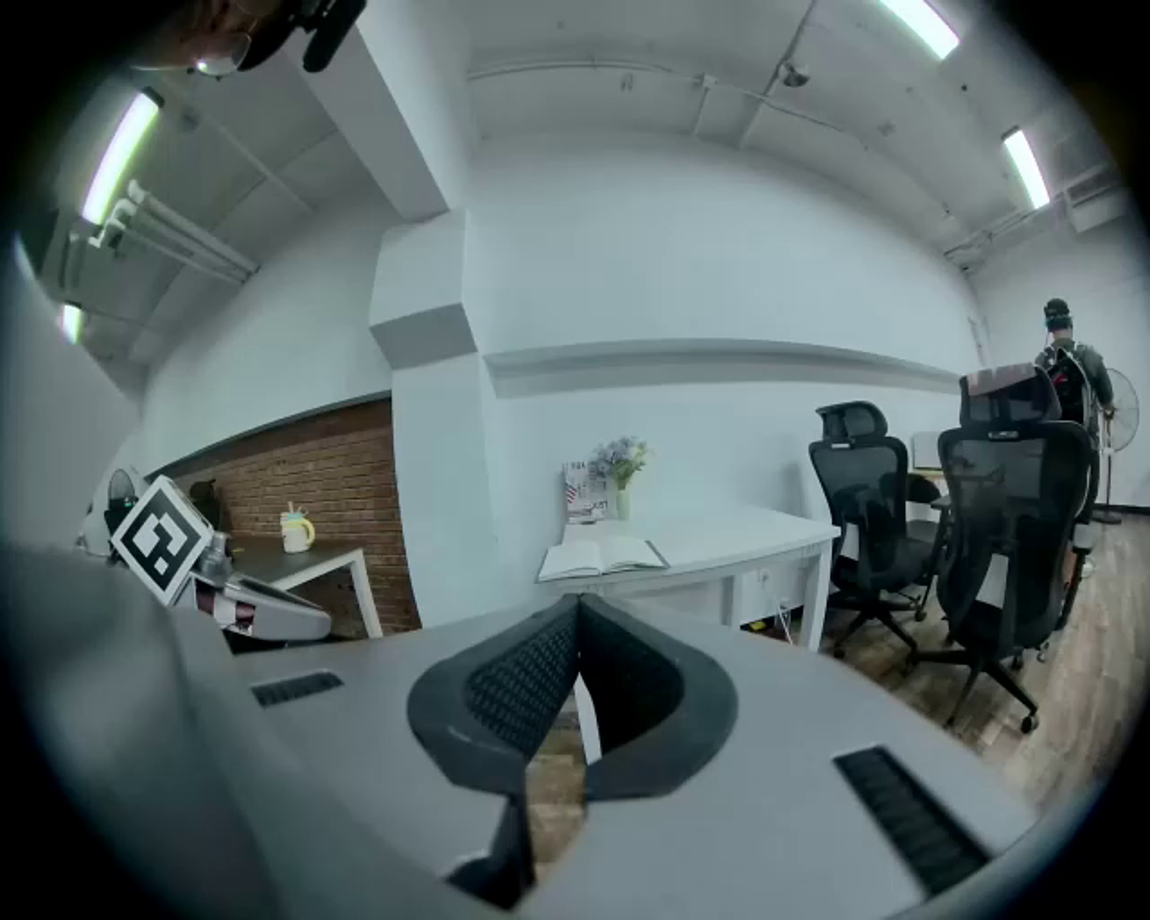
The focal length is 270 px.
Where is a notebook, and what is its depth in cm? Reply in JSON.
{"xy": [608, 554], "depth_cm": 68.1}
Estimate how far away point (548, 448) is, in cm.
117.2
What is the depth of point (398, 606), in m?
1.19
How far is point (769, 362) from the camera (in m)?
1.19
